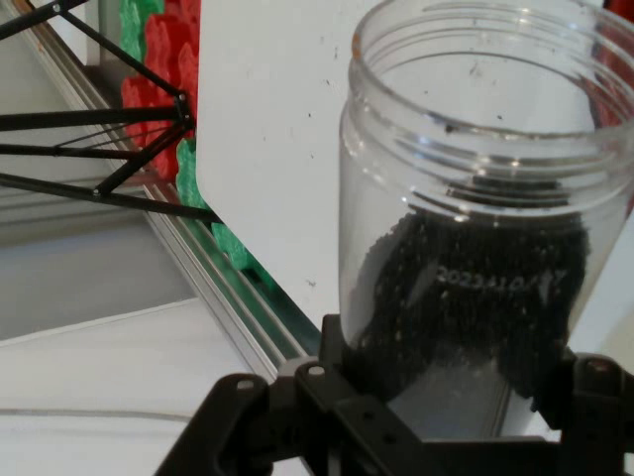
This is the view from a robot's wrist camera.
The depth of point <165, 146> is 0.856 meters.
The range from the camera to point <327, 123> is 0.511 meters.
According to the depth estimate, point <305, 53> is 0.521 meters from the camera.
